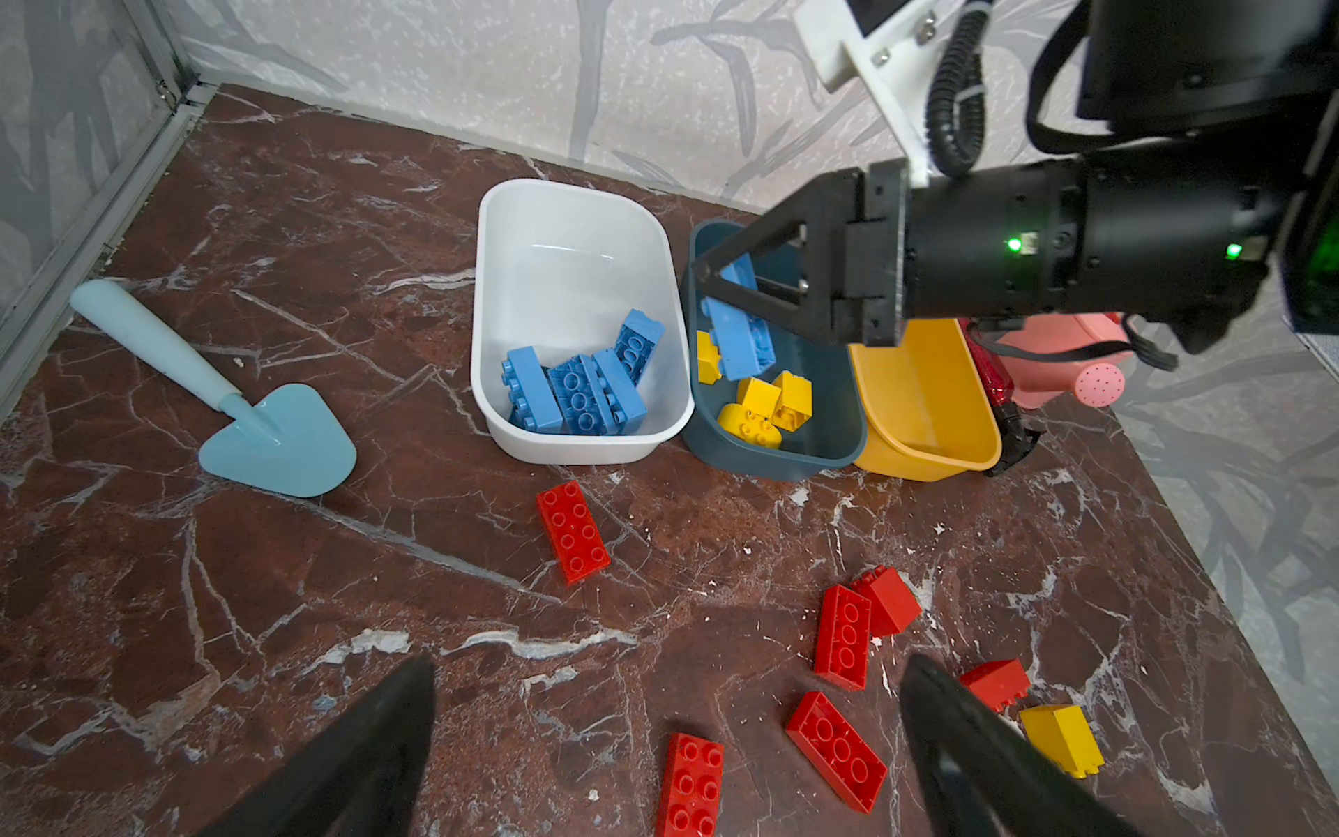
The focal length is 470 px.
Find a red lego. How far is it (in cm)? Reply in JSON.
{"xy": [820, 730], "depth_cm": 32.8}
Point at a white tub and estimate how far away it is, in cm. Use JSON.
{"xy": [574, 263], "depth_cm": 46.8}
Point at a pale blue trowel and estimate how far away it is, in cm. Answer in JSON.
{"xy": [286, 448], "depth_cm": 31.3}
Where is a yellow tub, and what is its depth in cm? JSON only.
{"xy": [927, 408], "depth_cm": 53.3}
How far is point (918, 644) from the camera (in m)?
0.401
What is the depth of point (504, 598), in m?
0.317
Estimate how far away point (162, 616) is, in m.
0.261
